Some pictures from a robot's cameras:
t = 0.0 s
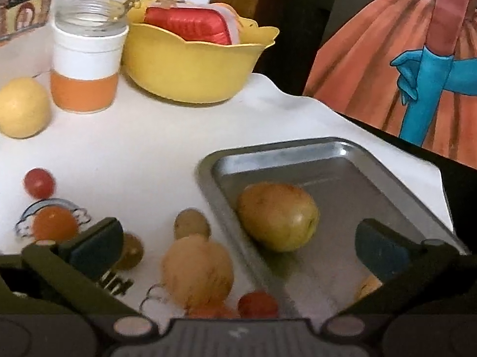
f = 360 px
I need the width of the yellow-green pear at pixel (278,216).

I'd put it at 63 millimetres.

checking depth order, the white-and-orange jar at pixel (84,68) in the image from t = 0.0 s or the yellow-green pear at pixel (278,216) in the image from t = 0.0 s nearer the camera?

The closer one is the yellow-green pear.

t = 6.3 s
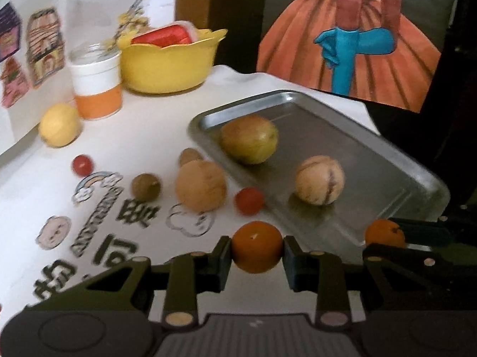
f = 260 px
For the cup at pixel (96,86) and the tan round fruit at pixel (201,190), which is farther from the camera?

The more distant is the cup.

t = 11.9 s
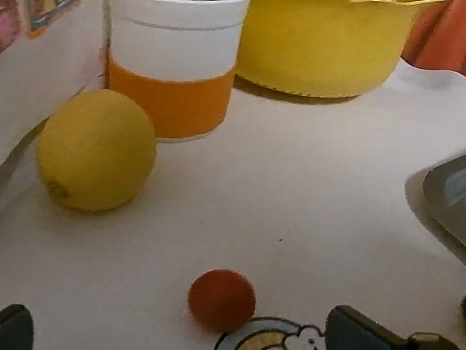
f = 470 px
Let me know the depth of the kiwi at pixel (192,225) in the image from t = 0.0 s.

That's 245 millimetres.

